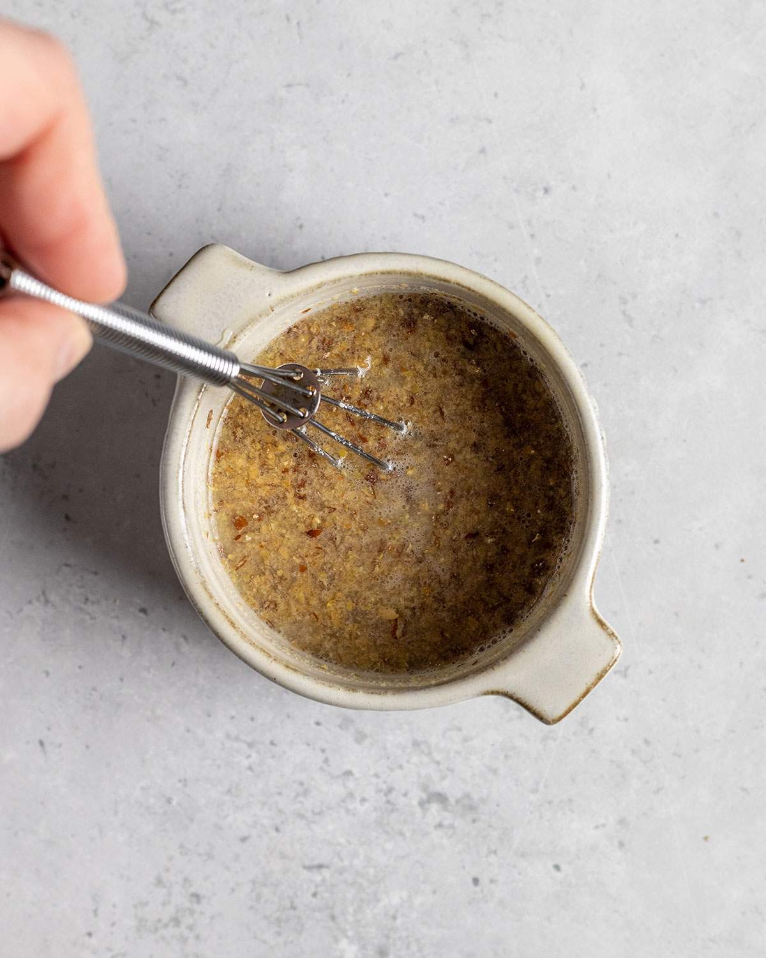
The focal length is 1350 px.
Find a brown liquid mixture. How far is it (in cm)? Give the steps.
Location: (407, 518)
Opposite edges: (312, 653), (484, 323)
Span in pixels = sqrt((484 - 312)**2 + (653 - 323)**2) = 372 px
Real span ~ 8.2 cm
Distance from the camera = focal length * real span / span in pixels = 1350 * 8.2 / 372 = 29.8 cm
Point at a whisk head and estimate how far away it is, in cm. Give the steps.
Location: (304, 402)
Opposite edges: (240, 372), (392, 463)
Span in pixels = sqrt((392 - 240)**2 + (463 - 372)**2) = 177 px
Real span ~ 3.8 cm
Distance from the camera = focal length * real span / span in pixels = 1350 * 3.8 / 177 = 29.0 cm
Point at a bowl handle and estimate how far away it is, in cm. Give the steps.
Location: (216, 293)
Opposite edges: (151, 314), (281, 272)
Span in pixels = sqrt((281 - 151)**2 + (314 - 272)**2) = 137 px
Real span ~ 2.8 cm
Distance from the camera = focal length * real span / span in pixels = 1350 * 2.8 / 137 = 27.6 cm
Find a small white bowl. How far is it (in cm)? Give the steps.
Location: (186, 467)
Opposite edges: (182, 268), (572, 705)
Span in pixels = sqrt((572 - 182)**2 + (705 - 268)**2) = 586 px
Real span ~ 12.0 cm
Distance from the camera = focal length * real span / span in pixels = 1350 * 12.0 / 586 = 27.6 cm
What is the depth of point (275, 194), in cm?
31.2
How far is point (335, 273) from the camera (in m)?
0.28
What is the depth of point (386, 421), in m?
0.30
